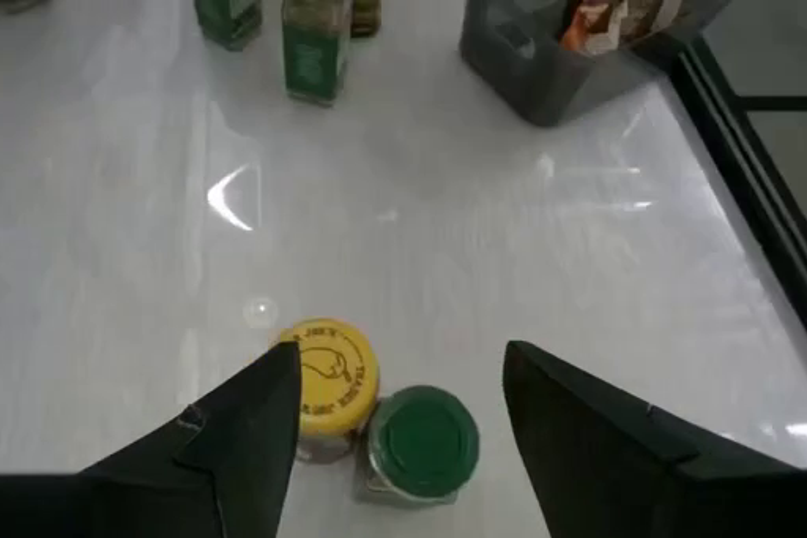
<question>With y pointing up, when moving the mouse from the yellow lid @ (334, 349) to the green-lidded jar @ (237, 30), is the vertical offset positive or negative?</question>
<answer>positive</answer>
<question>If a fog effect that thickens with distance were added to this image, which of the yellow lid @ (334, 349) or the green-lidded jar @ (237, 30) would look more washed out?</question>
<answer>the green-lidded jar</answer>
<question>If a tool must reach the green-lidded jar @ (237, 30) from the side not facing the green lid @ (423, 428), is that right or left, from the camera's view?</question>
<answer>left</answer>
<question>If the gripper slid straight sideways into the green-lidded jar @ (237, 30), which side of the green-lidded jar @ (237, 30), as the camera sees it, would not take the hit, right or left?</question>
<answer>left</answer>
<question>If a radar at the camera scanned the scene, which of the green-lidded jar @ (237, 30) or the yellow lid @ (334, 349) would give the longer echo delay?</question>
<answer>the green-lidded jar</answer>
